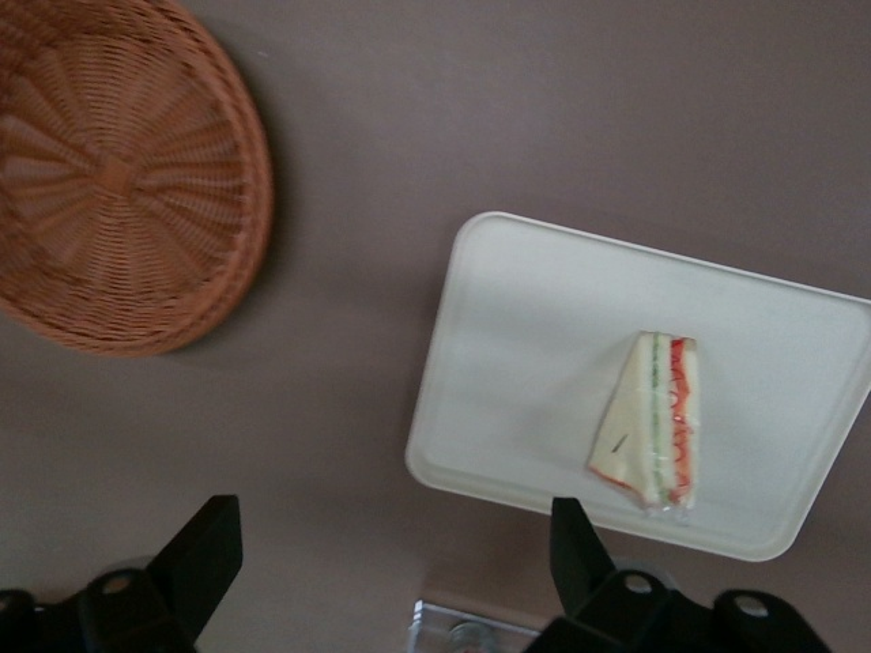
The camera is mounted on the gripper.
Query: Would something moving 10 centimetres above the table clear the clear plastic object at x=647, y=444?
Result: Yes
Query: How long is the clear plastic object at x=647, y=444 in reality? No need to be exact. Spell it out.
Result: Fourteen centimetres
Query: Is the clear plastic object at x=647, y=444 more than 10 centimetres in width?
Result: No
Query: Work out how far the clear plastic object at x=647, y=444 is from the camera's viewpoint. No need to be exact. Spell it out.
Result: Forty-four centimetres
